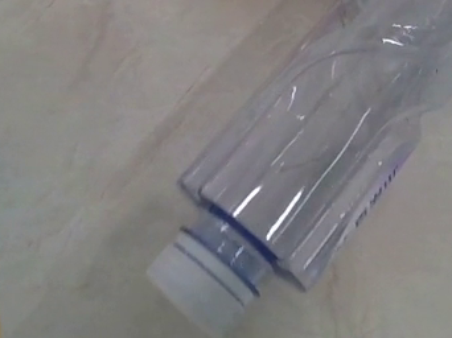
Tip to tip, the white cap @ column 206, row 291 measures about 3.1 centimetres.
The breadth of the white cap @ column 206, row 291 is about 1.9 centimetres.
